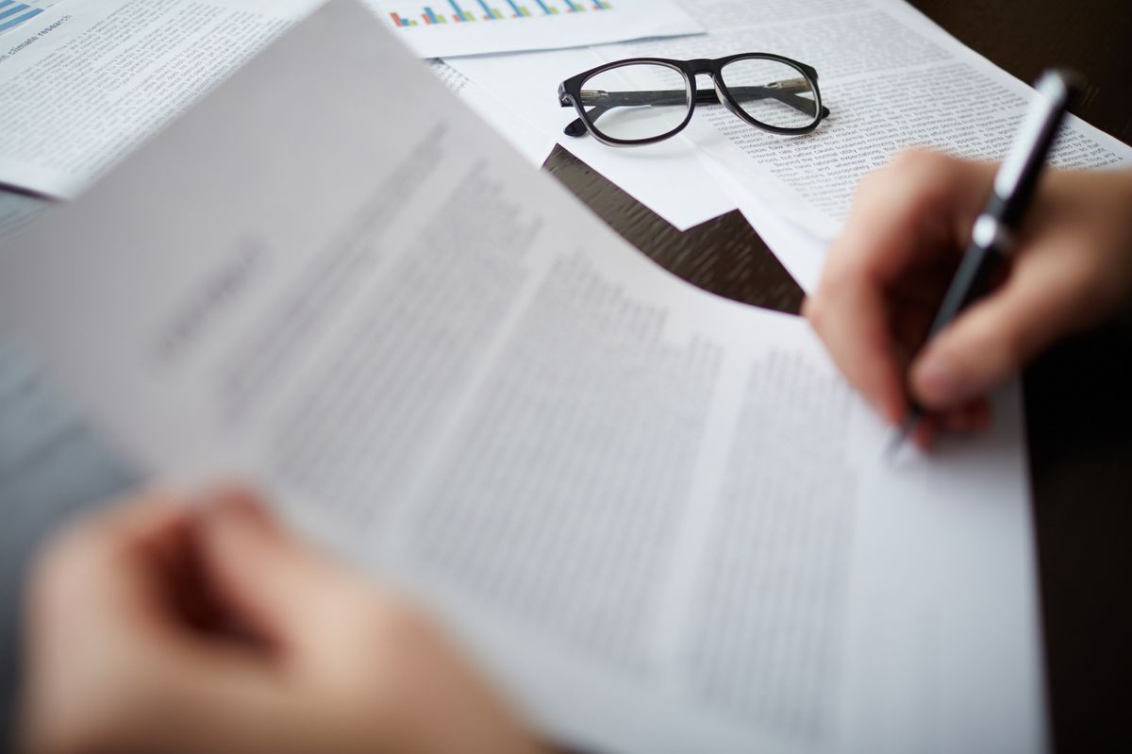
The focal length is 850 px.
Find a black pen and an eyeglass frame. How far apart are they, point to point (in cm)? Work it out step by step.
Black pen: at (1001, 209), depth ≈ 26.3 cm
Eyeglass frame: at (691, 95), depth ≈ 42.6 cm
Gap across the image ≈ 11.4 cm
Depth gap = 42.6 − 26.3 = 16.3 cm
Distance = √(gap across the image² + depth gap²) = √(11.4² + 16.3²) = 19.9 cm
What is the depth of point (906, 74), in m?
0.464
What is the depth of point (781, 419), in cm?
29.6
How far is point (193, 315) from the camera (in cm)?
23.7
